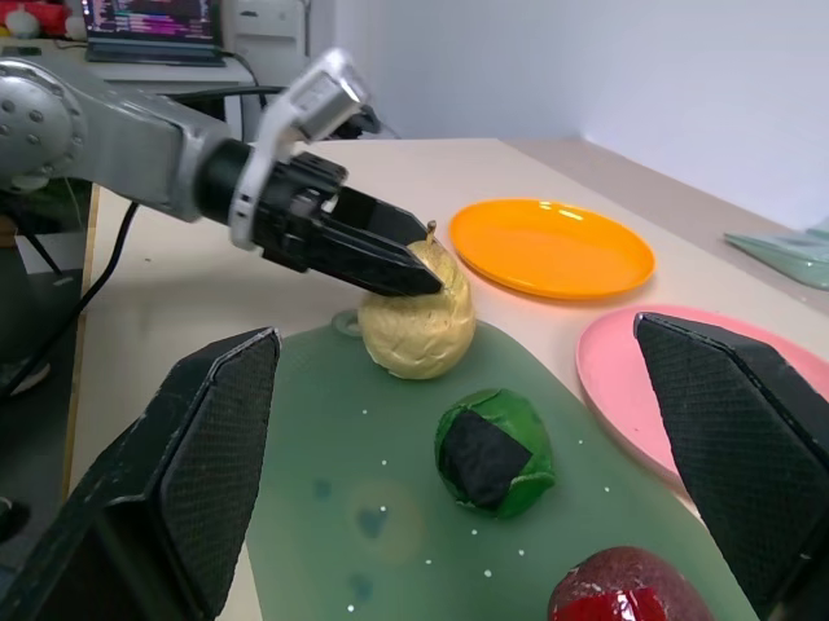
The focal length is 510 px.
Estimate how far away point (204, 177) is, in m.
0.284
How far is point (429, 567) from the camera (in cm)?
22.6
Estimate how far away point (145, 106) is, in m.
0.268
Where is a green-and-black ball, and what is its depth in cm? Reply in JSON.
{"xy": [494, 453], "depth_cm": 22.4}
